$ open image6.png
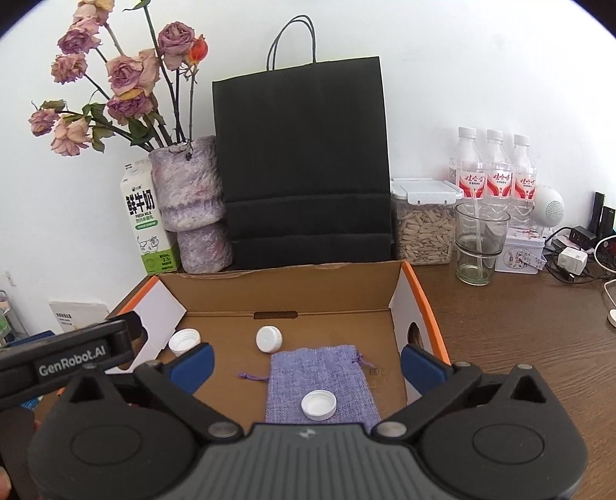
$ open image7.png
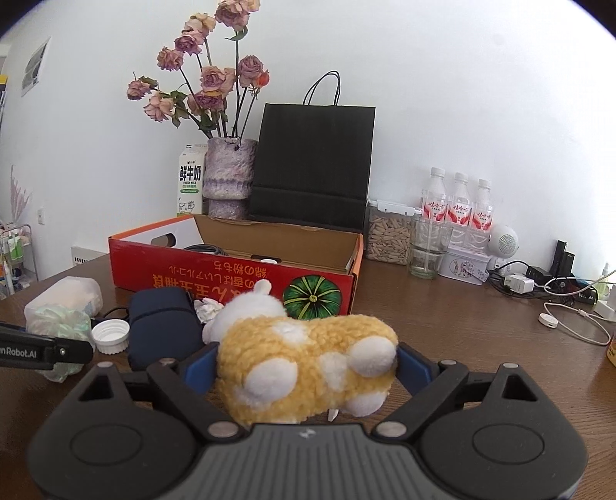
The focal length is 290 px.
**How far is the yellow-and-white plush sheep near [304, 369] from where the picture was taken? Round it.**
about 11cm

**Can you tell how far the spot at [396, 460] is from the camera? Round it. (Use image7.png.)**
about 4cm

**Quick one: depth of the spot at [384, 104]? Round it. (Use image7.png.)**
about 57cm

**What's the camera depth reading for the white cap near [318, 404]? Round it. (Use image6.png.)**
about 23cm

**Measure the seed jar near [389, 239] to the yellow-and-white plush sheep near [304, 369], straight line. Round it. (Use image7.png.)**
about 50cm

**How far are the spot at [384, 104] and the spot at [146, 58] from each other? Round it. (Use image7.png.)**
about 81cm

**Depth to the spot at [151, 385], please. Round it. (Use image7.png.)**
about 8cm

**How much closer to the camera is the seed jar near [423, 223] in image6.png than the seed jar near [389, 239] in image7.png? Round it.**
17cm

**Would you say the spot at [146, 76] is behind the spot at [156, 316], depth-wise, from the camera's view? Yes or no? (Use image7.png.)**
yes

